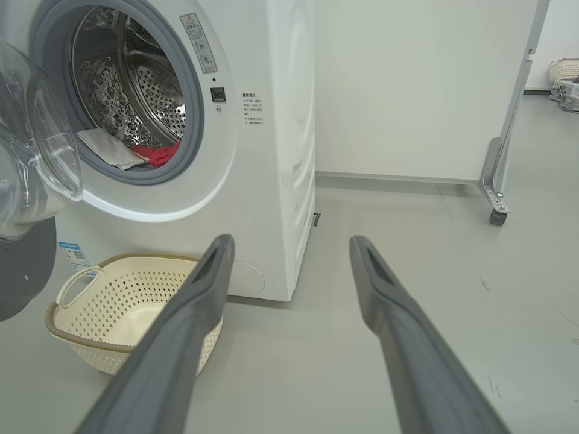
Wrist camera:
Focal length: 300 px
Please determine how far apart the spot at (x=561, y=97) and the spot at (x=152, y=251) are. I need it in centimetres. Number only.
287.7
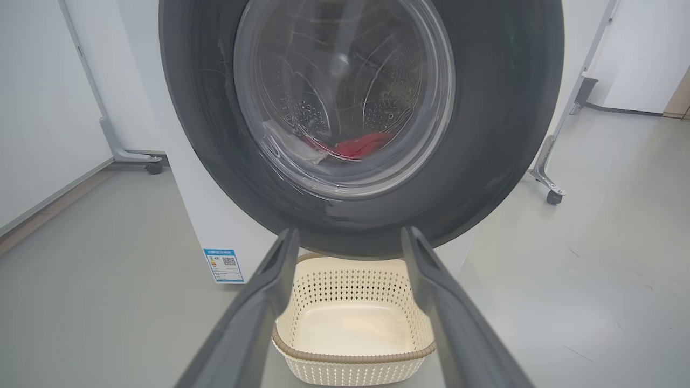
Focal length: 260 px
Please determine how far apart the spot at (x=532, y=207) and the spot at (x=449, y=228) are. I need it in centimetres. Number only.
79.9
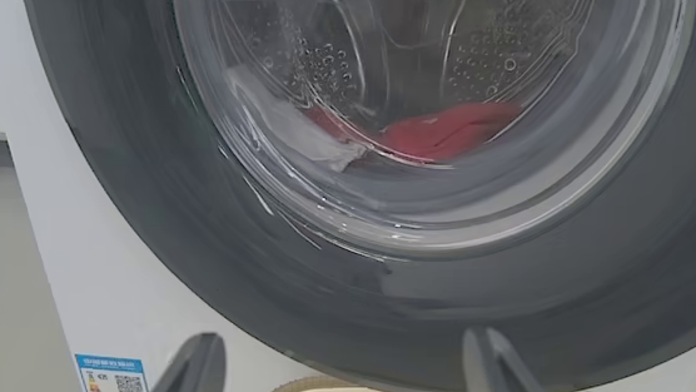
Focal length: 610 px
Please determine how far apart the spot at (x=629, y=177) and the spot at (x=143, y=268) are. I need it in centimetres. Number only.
36.9
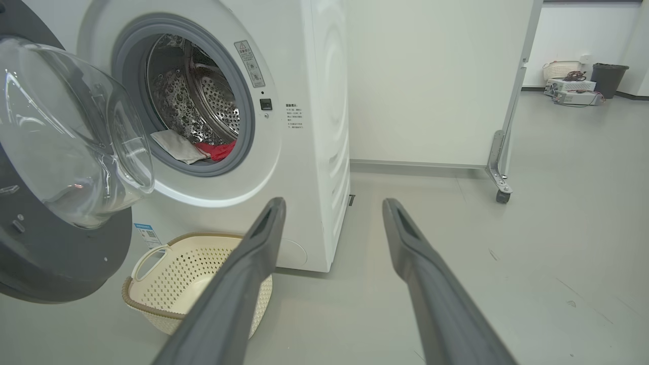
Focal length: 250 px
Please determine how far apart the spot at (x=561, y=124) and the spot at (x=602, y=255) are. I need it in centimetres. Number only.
135.4
